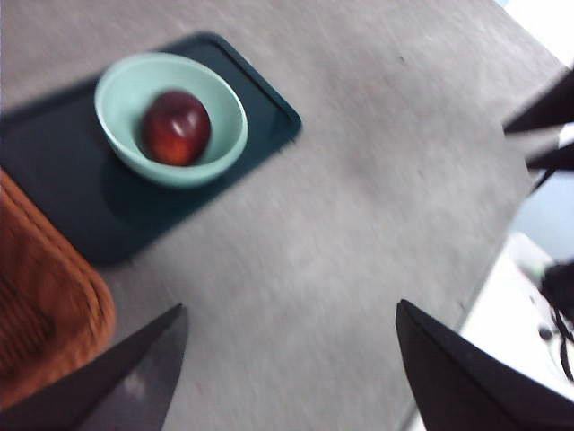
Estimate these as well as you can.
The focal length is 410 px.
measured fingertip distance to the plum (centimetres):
26.7
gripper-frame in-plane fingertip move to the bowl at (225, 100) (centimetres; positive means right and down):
-6.6, -3.9
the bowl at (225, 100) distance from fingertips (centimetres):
30.5
